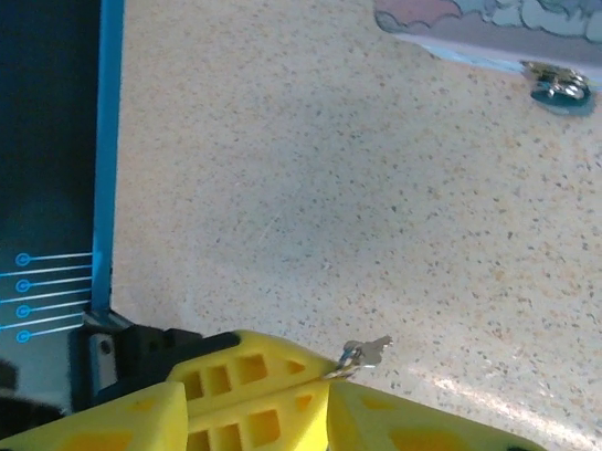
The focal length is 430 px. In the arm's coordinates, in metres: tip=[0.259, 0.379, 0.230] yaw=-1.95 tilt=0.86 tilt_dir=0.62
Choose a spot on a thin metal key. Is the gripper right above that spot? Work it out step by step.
Thin metal key: pixel (360, 355)
Spot straight below the gripper: (520, 292)
Gap right in the picture ≈ -0.014 m
Gap up in the picture ≈ -0.006 m
Picture right, in the arm's axes = (cos(yaw), sin(yaw)) = (cos(-1.95), sin(-1.95)) = (-0.370, -0.929)
Picture up, in the arm's axes = (-sin(yaw), cos(yaw)) = (0.929, -0.370)
Move = gap right × picture right + gap up × picture up = -0.014 × (-0.370, -0.929) + (-0.006) × (0.929, -0.370) = (0.000, 0.015) m
Goal = tip + move = (0.259, 0.379) + (0.000, 0.015) = (0.259, 0.394) m
Distance to move = √(0.000² + 0.015²) = 0.015 m
Lined up (within 0.02 m)? 0.015 < 0.02, so yes
